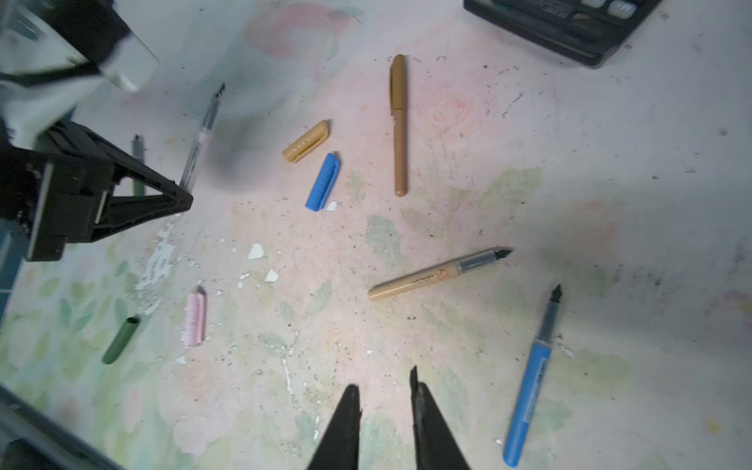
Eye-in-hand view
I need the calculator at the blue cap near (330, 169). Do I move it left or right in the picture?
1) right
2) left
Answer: 2
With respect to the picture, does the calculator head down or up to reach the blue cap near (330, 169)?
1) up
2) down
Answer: 2
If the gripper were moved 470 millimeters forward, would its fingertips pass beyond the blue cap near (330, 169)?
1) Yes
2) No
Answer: 1
